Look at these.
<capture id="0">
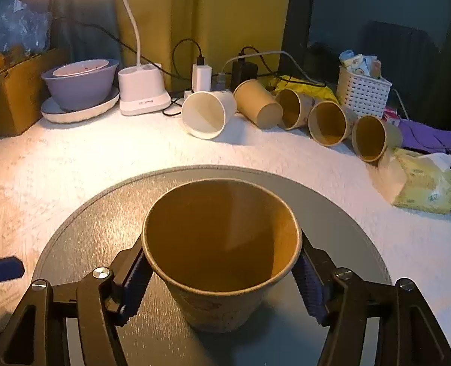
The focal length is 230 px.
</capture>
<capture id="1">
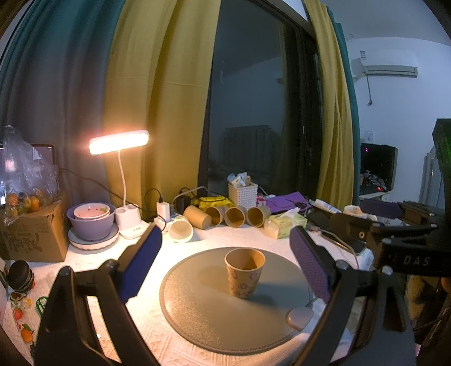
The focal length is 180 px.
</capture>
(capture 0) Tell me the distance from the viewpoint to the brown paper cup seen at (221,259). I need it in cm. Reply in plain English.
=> Approximately 14.9 cm.
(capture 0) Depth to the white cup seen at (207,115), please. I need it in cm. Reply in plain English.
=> Looks like 33.3 cm.
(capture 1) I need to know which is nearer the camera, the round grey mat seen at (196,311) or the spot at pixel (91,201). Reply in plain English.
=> That's the round grey mat seen at (196,311).
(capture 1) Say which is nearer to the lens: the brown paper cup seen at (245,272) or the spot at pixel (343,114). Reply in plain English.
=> The brown paper cup seen at (245,272) is closer to the camera.
